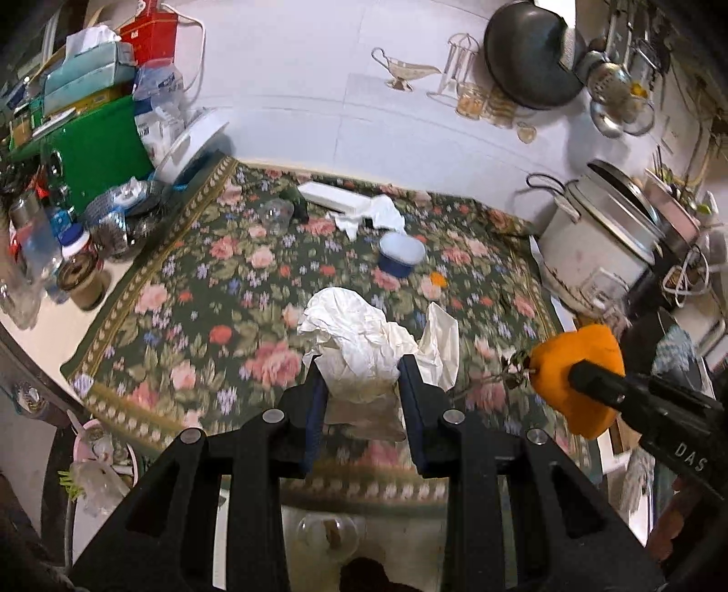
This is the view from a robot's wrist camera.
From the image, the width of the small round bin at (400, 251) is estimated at 6.1 cm.
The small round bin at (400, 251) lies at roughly 40.9 cm from the camera.
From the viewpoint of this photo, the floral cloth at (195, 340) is 28.6 cm away.
